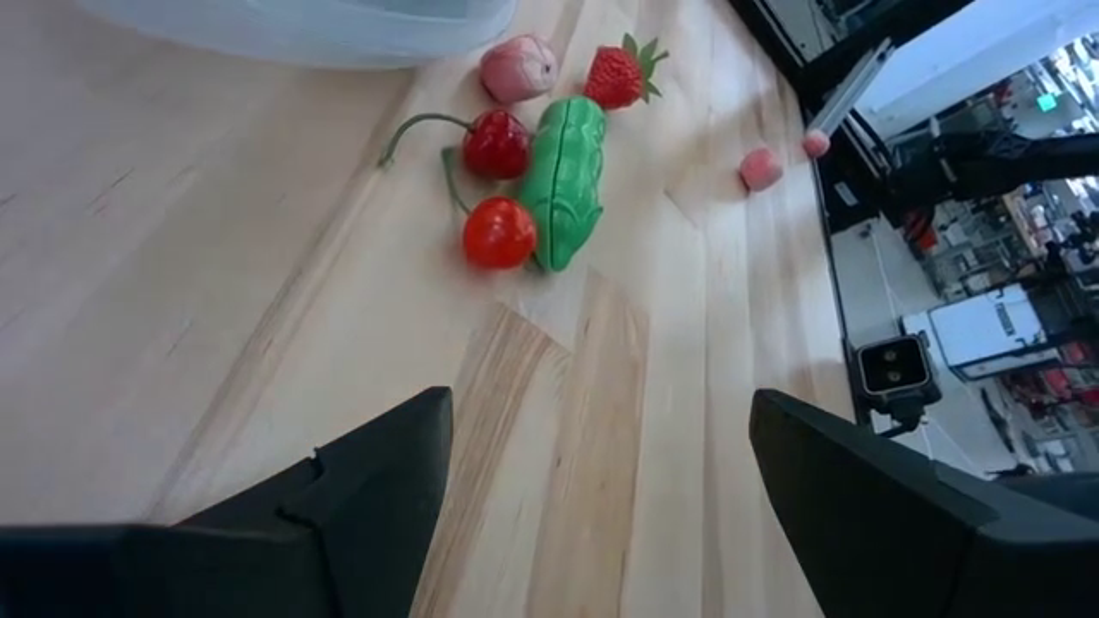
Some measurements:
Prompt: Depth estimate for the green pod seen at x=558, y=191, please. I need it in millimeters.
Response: Its depth is about 210 millimeters.

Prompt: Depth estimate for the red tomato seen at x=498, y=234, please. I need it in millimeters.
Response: Its depth is about 186 millimeters.

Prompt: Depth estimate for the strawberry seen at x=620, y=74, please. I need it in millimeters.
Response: Its depth is about 288 millimeters.

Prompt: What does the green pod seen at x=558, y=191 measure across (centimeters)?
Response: About 3.1 centimeters across.

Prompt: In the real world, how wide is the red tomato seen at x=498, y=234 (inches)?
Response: I'd put it at 0.9 inches.

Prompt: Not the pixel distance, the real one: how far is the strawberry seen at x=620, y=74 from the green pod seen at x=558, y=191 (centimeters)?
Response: I'd say 11.5 centimeters.

